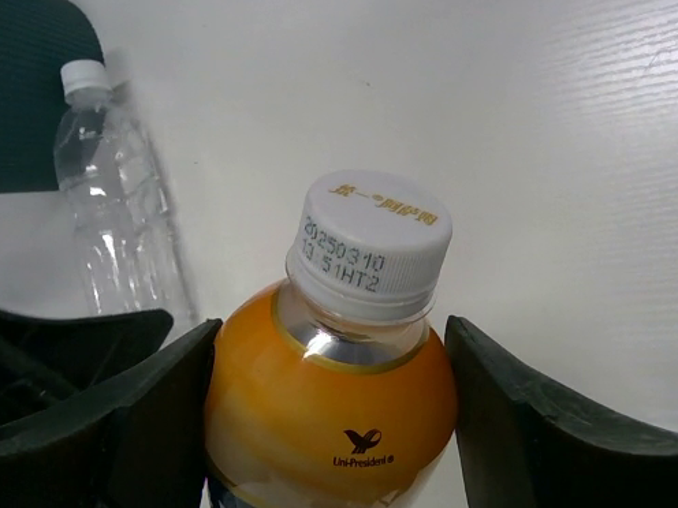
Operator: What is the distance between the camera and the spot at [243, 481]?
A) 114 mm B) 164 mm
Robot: A
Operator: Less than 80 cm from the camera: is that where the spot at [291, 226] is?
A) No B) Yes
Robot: B
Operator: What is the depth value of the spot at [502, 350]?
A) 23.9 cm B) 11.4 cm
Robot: B
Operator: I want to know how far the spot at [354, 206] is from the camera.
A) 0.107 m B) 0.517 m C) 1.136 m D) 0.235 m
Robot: A
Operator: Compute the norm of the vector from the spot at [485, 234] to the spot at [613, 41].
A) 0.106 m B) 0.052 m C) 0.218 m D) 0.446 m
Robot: A
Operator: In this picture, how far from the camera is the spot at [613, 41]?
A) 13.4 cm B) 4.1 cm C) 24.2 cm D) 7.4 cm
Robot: C
